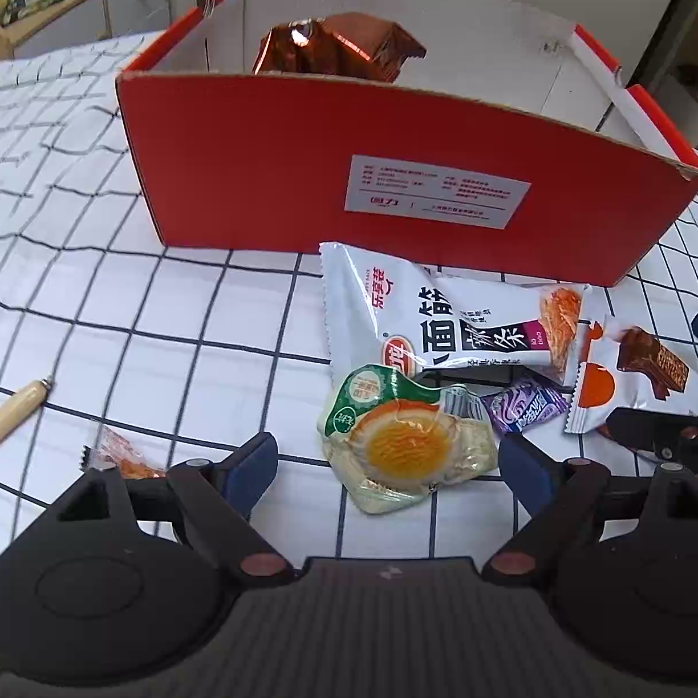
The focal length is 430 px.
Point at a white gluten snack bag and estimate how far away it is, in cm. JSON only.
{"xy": [398, 315], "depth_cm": 17.1}
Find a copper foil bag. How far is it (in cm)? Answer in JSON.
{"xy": [353, 45], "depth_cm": 16.7}
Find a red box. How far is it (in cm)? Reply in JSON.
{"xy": [243, 158], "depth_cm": 16.1}
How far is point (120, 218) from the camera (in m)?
0.21
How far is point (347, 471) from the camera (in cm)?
16.2
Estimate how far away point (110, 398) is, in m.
0.17
